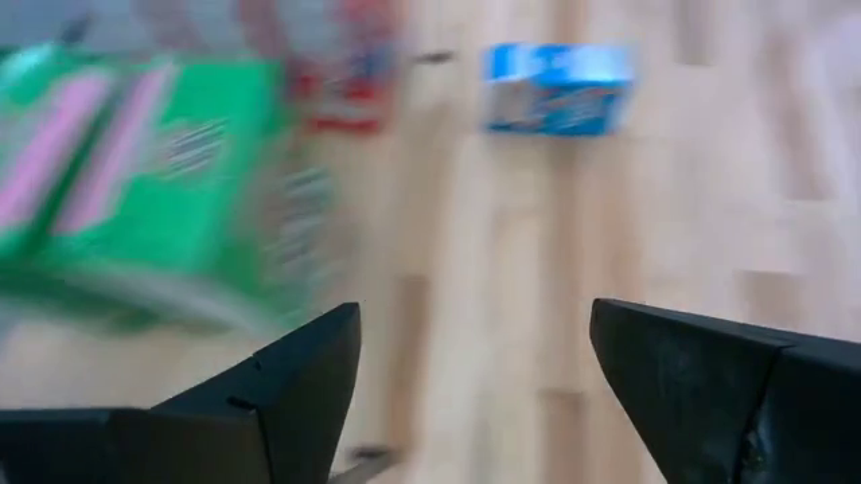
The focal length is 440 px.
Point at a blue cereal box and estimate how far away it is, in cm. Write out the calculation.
Position in the image: (557, 85)
Edges: (488, 88), (629, 91)
Span in the image = sqrt((629 - 488)^2 + (91 - 88)^2) = 141 px
Real span ≈ 12.3 cm
Distance from the camera = focal length * real span / span in the image = 440 * 12.3 / 141 = 38.4 cm
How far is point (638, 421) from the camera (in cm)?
8.7
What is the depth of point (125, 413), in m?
0.038
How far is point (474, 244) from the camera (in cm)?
40.1
